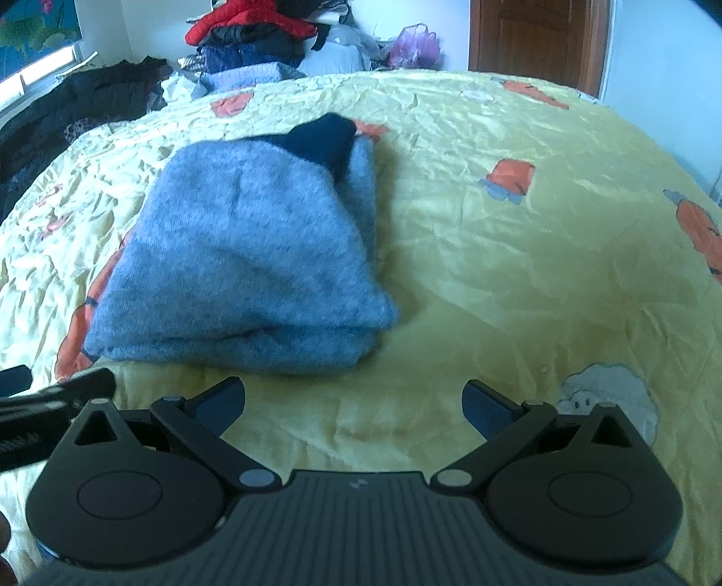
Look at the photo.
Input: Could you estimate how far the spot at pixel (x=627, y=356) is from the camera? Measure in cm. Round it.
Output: 16 cm
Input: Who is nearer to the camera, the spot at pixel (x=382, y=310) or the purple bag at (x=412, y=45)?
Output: the spot at pixel (x=382, y=310)
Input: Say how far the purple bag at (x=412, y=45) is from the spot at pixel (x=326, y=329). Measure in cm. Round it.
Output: 205 cm
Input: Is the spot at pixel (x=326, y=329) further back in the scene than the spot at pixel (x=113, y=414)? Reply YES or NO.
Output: YES
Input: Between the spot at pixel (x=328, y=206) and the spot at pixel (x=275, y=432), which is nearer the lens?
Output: the spot at pixel (x=275, y=432)
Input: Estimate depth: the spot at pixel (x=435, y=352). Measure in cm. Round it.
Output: 18 cm
